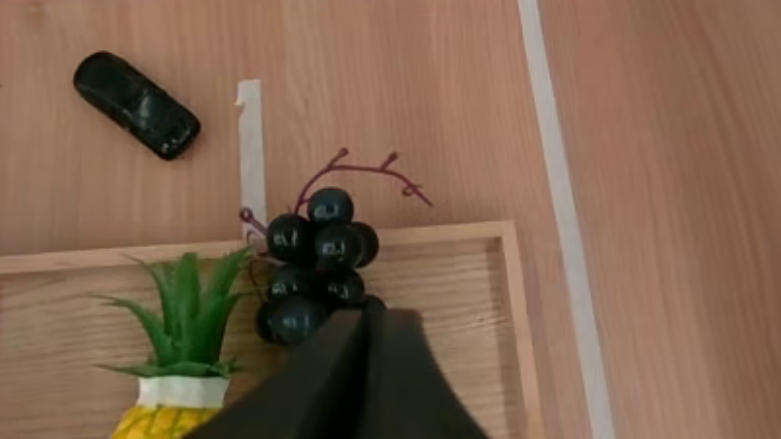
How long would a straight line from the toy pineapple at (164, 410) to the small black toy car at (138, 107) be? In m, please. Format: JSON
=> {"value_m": 0.153}
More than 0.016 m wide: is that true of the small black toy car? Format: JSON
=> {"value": true}
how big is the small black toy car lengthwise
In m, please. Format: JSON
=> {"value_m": 0.069}
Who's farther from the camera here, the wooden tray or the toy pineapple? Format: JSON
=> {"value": "wooden tray"}
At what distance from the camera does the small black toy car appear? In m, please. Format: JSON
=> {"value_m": 0.378}
